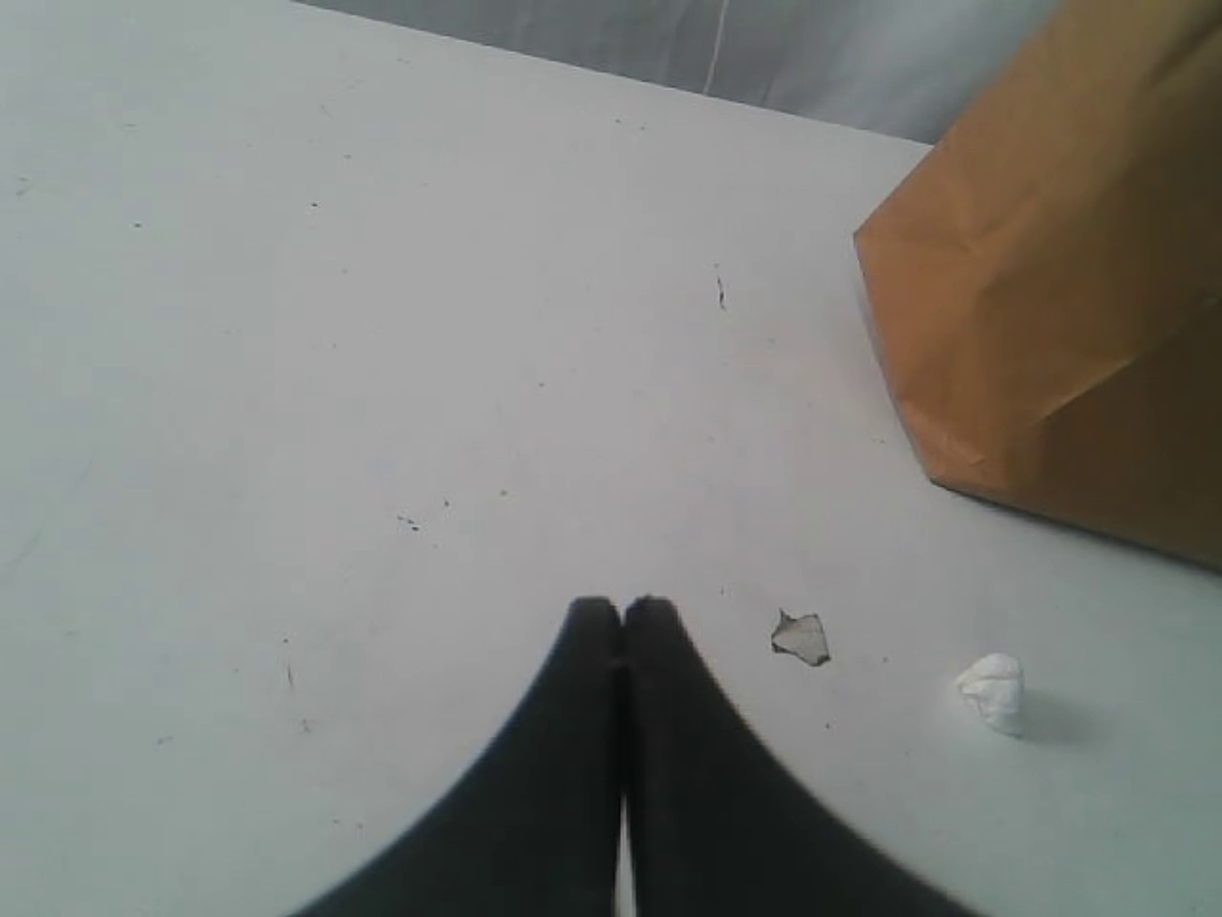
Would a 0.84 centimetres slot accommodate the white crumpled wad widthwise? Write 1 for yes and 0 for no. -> 0
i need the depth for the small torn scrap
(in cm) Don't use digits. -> thirty-two centimetres
